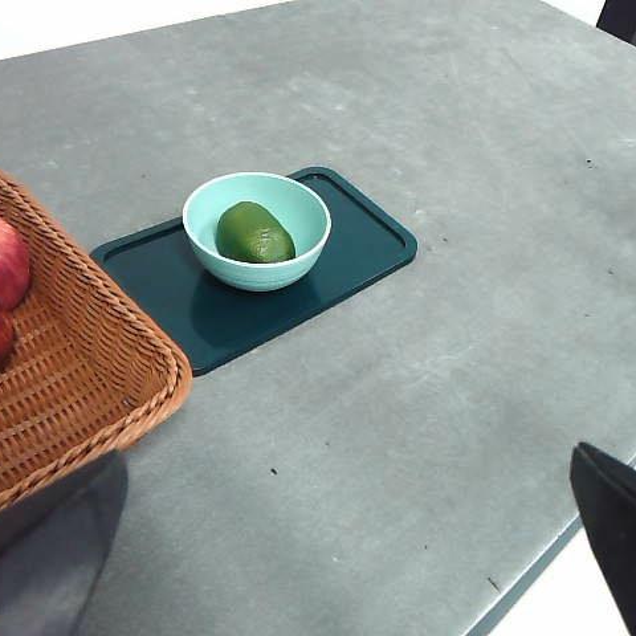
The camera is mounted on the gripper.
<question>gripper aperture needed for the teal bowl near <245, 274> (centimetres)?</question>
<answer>11.9 cm.</answer>
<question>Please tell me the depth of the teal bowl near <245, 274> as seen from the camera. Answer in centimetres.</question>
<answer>48.3 cm.</answer>
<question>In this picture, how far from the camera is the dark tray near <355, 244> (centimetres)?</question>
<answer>58.1 cm.</answer>
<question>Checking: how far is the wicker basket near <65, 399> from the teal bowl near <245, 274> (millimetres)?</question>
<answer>159 mm.</answer>
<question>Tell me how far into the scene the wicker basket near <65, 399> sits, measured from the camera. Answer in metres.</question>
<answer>0.421 m.</answer>
